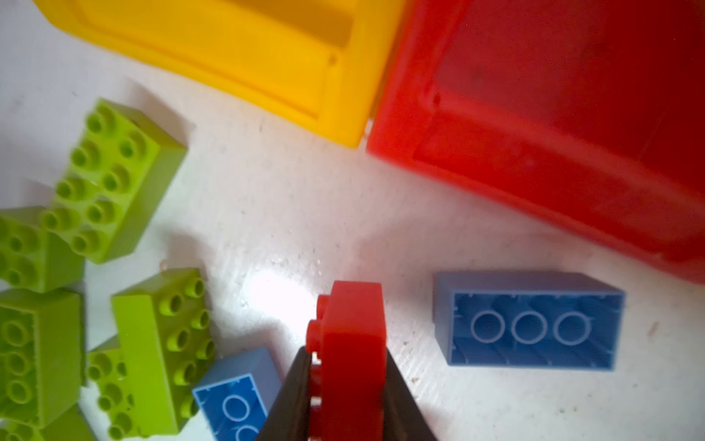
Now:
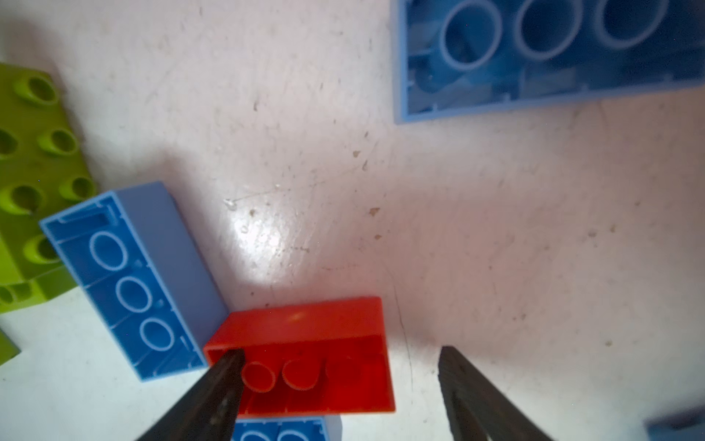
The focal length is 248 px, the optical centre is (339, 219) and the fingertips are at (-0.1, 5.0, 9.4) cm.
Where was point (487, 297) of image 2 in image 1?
out of view
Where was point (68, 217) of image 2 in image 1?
[213, 387]
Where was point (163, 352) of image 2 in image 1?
out of view
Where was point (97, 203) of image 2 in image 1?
[237, 380]
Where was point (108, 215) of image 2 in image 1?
[242, 386]
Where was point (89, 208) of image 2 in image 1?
[230, 383]
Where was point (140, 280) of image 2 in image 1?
[254, 426]
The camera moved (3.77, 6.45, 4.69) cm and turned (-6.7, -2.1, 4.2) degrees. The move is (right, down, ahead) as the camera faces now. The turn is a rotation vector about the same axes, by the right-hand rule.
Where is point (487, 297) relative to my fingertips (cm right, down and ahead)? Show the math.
In image 1: out of view, so can't triangulate
Depth: about 9.6 cm
Right of the camera: about 5.8 cm
Down from the camera: about 2.8 cm
From the fingertips = (right, down, depth) - fingertips = (5.8, 2.8, 9.6) - (-0.1, 5.0, 9.4) = (5.9, -2.2, 0.2) cm
Is that point where the fingertips would close? no
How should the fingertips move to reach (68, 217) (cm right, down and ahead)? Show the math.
In image 1: (213, 387)
Lens distortion: small
Without the rotation = (213, 387) rotated by (6.7, 2.1, -4.2) degrees = (243, 353)
Parallax in x = 243 - 68 = 175 px
Pixels from centre = 243 - 339 = -96 px
Depth = (focal length * move right - pixels from centre * move ahead) / parallax = (248 * 3.77 - (-96) * 4.69) / 175 = (934.96 - (-450.24)) / 175 = 1385.2 / 175 = 7.9 cm
Right of the camera = (x - centre x) * depth / focal length = (68 - 339) * 7.9 / 248 = -8.6 cm
Down from the camera = (y - centre y) * depth / focal length = (217 - 219) * 7.9 / 248 = -0.1 cm
From the fingertips = (right, down, depth) - fingertips = (-8.6, -0.1, 7.9) - (-0.1, 5.0, 9.4) = (-8.5, -5.1, -1.5) cm
Is that point where the fingertips would close? no
